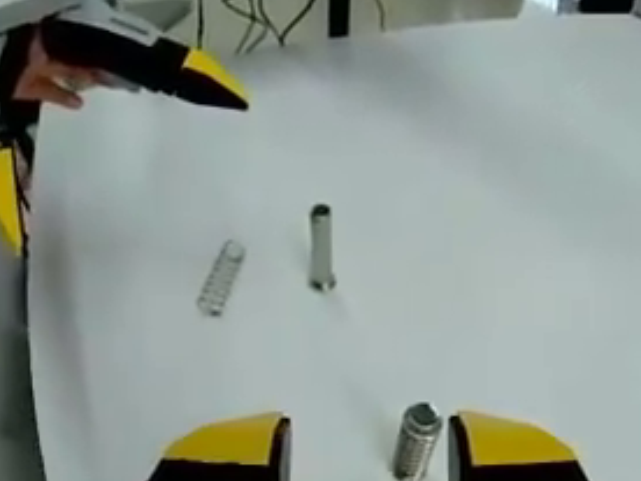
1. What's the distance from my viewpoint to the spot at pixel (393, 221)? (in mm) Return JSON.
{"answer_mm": 353}
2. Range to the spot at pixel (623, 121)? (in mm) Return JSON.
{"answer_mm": 487}
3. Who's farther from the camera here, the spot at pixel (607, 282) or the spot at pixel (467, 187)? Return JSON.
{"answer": "spot at pixel (467, 187)"}
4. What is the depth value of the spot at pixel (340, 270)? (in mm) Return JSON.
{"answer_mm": 317}
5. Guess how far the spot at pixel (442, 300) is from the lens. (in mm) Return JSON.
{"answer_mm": 295}
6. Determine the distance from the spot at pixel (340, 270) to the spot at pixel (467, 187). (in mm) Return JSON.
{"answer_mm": 142}
